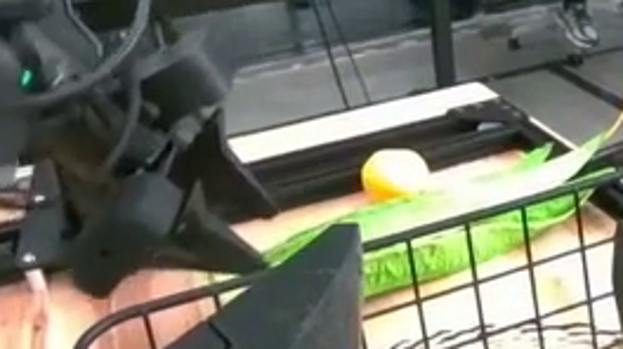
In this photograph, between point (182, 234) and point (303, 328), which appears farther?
point (182, 234)

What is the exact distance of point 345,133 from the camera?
75.0 centimetres

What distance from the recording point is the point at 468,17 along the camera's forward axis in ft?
11.218

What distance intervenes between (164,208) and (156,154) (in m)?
0.045

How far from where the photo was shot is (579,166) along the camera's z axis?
0.571 m

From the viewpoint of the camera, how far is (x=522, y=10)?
130.03 inches

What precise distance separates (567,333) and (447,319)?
2.91 inches

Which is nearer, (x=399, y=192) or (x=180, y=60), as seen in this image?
(x=180, y=60)

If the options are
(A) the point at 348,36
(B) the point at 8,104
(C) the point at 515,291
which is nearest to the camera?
(B) the point at 8,104

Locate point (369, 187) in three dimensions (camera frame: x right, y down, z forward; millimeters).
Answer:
(48, 10, 609)

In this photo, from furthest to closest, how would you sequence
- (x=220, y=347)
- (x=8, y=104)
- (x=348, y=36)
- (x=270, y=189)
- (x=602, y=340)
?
(x=348, y=36) → (x=270, y=189) → (x=602, y=340) → (x=8, y=104) → (x=220, y=347)

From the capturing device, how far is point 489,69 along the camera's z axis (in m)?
2.989

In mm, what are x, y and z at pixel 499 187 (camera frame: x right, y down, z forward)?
(144, 10, 576)

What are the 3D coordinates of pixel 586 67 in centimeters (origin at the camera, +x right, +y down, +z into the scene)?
(111.1, -43.2, 295.3)

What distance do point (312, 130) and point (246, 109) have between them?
2.333 metres

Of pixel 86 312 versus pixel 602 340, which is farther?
pixel 86 312

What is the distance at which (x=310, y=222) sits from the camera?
61.2 centimetres

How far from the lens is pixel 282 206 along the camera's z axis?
25.08 inches

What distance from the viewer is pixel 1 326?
558mm

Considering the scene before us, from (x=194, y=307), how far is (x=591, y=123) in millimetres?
2224

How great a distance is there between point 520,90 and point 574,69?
28.5 centimetres

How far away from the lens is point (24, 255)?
1.962 ft

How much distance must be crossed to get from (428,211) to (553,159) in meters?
0.154
